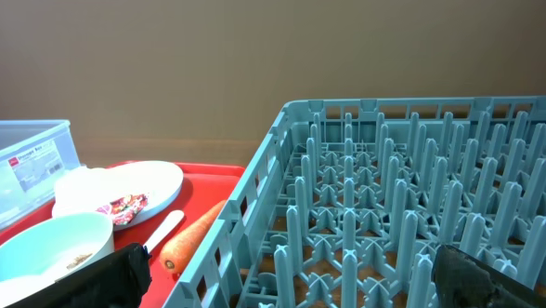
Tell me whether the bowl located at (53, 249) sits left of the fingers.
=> yes
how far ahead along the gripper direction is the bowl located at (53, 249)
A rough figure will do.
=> About 20 cm, forward only.
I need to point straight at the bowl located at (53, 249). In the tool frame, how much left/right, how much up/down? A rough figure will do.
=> It's 28 cm left and 18 cm down.
